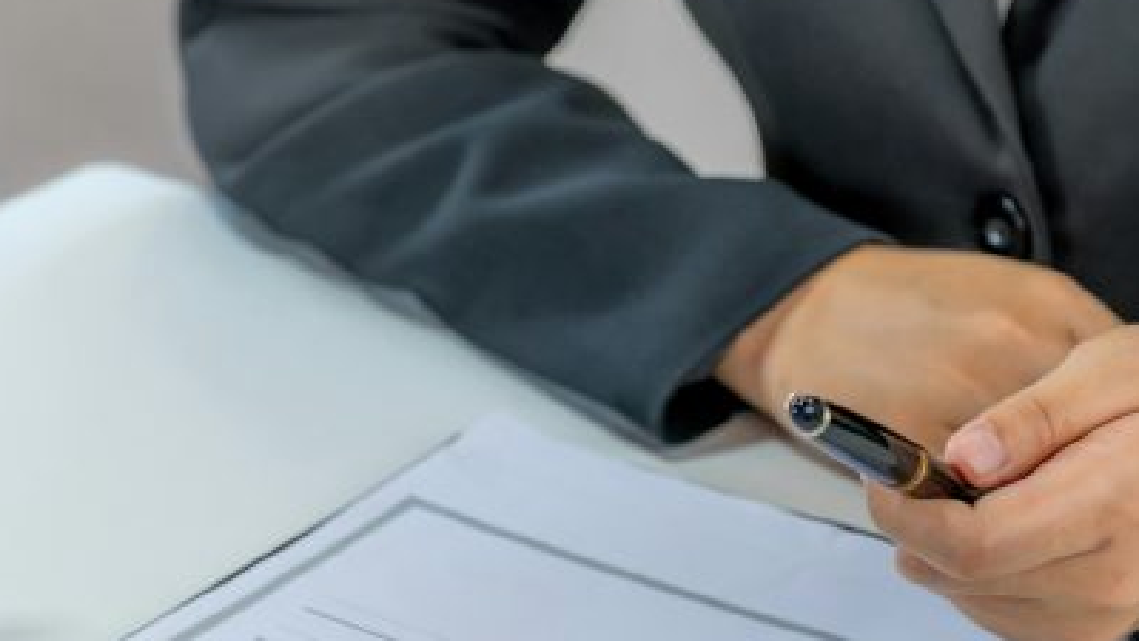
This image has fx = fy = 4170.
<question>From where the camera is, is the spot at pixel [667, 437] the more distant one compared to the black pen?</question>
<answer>Yes</answer>
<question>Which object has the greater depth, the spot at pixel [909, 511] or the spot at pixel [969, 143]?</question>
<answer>The spot at pixel [969, 143]</answer>
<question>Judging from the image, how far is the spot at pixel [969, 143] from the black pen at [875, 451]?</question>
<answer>~36cm</answer>
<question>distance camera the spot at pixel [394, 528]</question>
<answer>~143cm</answer>
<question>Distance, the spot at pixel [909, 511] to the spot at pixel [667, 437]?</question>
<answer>~25cm</answer>
